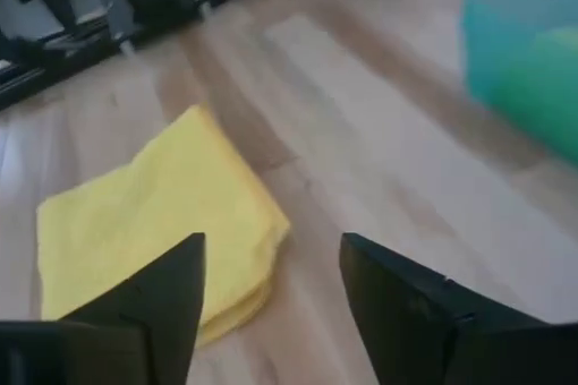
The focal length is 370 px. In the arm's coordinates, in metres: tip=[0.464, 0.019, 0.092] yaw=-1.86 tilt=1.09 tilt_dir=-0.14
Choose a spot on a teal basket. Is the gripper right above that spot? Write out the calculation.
Teal basket: at (529, 15)
Spot straight below the gripper: (314, 350)
Error right in the image ≈ 0.157 m
Error up in the image ≈ 0.166 m
Image right, in the arm's axes = (cos(yaw), sin(yaw)) = (cos(-1.86), sin(-1.86)) = (-0.285, -0.958)
Image up, in the arm's axes = (-sin(yaw), cos(yaw)) = (0.958, -0.285)
Move = error right * image right + error up * image up = 0.157 * (-0.285, -0.958) + 0.166 * (0.958, -0.285) = (0.114, -0.198) m
New position = tip + move = (0.464, 0.019) + (0.114, -0.198) = (0.578, -0.179) m
Distance to move = sqrt(0.114^2 + (-0.198)^2) = 0.228 m
Lined up (within 0.02 m)? 0.228 >= 0.02, so no
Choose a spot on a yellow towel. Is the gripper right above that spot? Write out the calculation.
Yellow towel: at (187, 190)
Spot straight below the gripper: (314, 350)
Error right in the image ≈ -0.082 m
Error up in the image ≈ 0.122 m
Image right, in the arm's axes = (cos(yaw), sin(yaw)) = (cos(-1.86), sin(-1.86)) = (-0.285, -0.958)
Image up, in the arm's axes = (-sin(yaw), cos(yaw)) = (0.958, -0.285)
Move = error right * image right + error up * image up = -0.082 * (-0.285, -0.958) + 0.122 * (0.958, -0.285) = (0.140, 0.044) m
New position = tip + move = (0.464, 0.019) + (0.140, 0.044) = (0.604, 0.063) m
Distance to move = sqrt(0.140^2 + 0.044^2) = 0.147 m
Lined up (within 0.02 m)? 0.147 >= 0.02, so no
